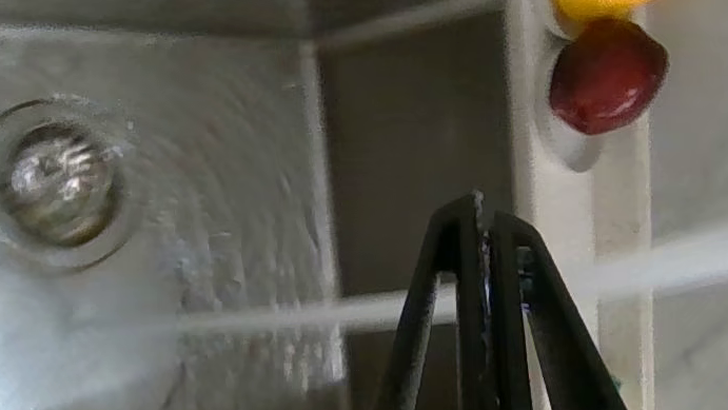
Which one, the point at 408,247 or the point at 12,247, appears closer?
the point at 12,247

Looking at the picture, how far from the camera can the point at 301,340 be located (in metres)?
0.619

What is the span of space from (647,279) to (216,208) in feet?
1.223

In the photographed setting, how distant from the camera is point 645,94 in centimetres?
51.8

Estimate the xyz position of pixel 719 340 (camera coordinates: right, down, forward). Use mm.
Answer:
(300, 115, 548)

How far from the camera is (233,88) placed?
0.585m

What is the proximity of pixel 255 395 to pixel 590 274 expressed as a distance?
1.015ft

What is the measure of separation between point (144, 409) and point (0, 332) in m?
0.117

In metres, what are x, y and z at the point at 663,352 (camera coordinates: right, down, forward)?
(0.266, 0.131, 0.579)

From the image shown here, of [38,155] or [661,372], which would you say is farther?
[661,372]

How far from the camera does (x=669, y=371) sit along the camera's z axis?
577 mm

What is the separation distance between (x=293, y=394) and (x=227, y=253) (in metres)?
0.144

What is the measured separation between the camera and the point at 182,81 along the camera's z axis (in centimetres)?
55.4

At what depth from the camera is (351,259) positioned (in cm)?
63.0

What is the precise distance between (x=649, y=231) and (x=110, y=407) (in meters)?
0.457

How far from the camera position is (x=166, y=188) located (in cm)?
53.7

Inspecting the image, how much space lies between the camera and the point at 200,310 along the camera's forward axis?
550 millimetres

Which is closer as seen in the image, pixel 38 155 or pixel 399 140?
pixel 38 155

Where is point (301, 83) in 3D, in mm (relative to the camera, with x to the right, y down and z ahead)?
(-55, -109, 635)

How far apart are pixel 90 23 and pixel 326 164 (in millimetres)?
234

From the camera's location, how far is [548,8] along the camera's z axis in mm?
536
